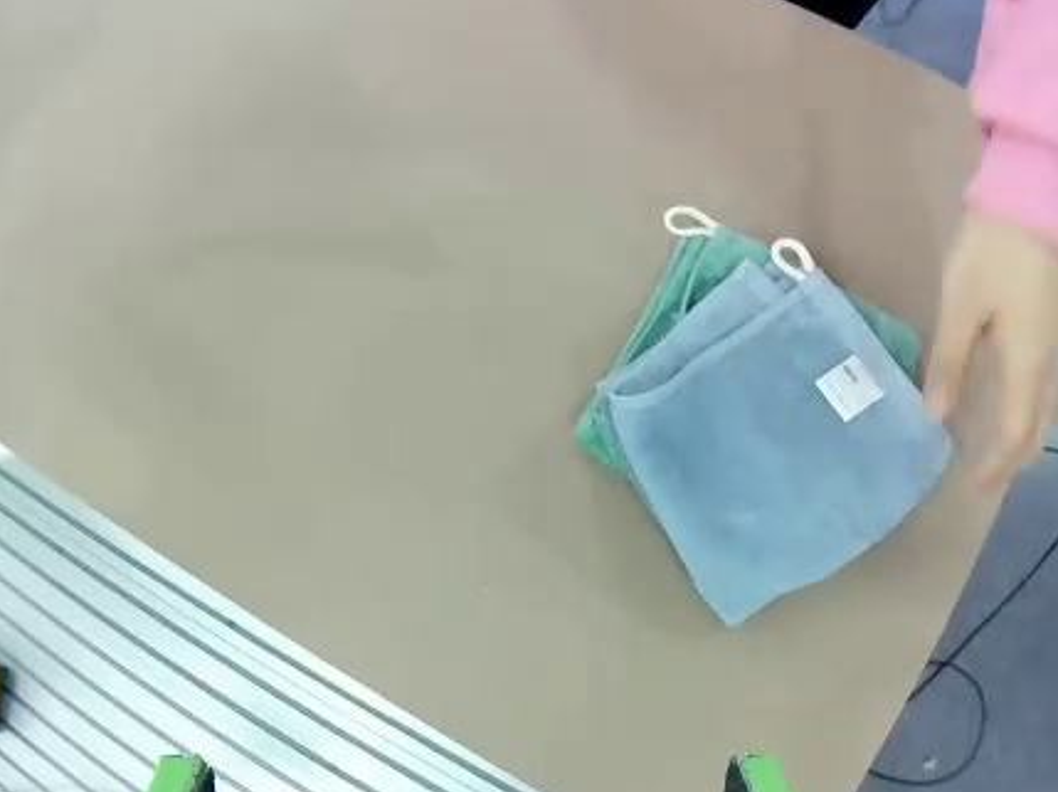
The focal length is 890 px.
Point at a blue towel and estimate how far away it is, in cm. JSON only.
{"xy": [778, 440], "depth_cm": 52.1}
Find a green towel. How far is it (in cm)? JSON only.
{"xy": [706, 257], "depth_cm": 54.9}
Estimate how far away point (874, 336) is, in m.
0.517
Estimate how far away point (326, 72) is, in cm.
63.9
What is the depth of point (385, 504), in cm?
59.0
